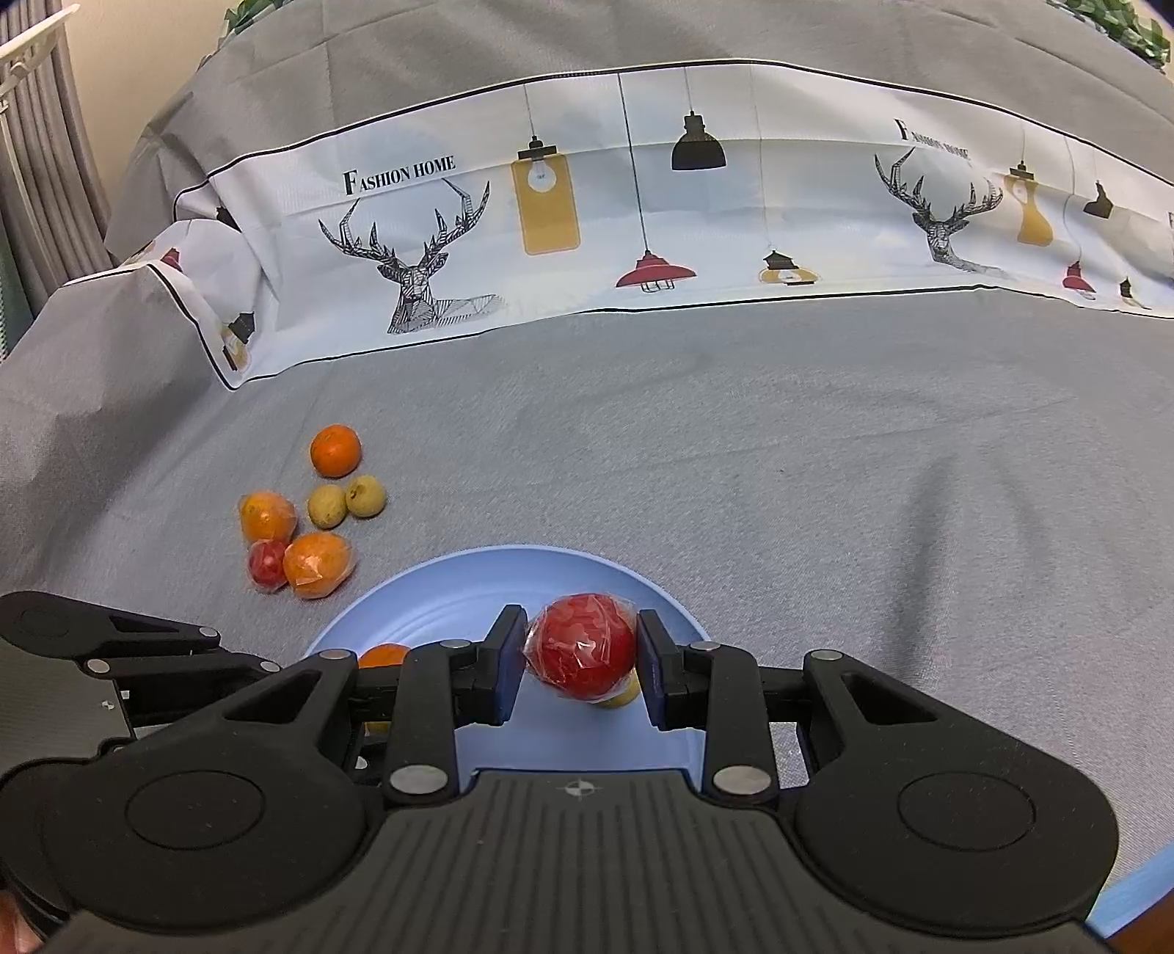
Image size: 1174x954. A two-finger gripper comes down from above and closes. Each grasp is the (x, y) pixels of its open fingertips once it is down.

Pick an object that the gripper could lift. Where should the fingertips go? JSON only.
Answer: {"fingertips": [[290, 633], [316, 526]]}

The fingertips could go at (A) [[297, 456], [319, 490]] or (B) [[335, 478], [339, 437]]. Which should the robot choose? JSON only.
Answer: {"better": "B", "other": "slips"}

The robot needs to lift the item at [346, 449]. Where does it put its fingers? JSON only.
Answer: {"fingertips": [[297, 470], [379, 440]]}

